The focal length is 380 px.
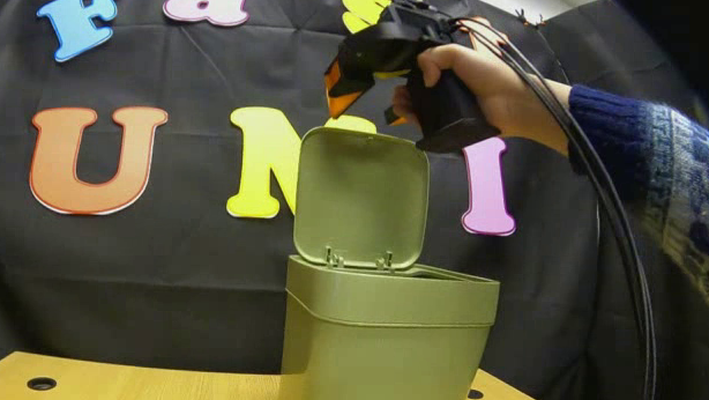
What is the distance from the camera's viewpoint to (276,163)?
75.8 centimetres

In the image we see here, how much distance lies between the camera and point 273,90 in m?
0.80

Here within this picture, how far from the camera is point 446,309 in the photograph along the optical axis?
289 millimetres

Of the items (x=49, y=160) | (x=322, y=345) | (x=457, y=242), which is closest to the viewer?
(x=322, y=345)

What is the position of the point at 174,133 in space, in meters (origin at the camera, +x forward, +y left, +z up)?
(0.683, 0.345, 0.169)

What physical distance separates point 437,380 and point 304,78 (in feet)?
2.53

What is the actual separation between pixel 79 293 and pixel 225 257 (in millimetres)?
300

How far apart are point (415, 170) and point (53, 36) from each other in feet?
2.84

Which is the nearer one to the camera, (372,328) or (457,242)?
(372,328)

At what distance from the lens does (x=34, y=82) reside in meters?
0.57

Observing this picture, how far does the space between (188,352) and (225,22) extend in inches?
34.38

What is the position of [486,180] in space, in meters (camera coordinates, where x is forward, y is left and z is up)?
(0.931, -0.351, 0.075)

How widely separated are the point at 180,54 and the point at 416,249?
0.68m

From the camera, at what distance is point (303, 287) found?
1.028 feet

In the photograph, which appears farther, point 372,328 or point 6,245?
point 6,245

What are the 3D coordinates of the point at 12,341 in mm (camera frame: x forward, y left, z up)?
(436, 657, -287)

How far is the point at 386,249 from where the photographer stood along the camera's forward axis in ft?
1.56

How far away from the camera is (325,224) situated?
0.45 meters

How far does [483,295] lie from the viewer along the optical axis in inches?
12.00

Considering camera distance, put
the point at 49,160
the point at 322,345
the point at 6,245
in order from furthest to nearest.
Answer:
the point at 49,160, the point at 6,245, the point at 322,345

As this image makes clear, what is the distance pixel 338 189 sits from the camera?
460 millimetres

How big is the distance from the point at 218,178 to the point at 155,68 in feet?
1.10

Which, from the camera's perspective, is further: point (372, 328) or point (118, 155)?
point (118, 155)
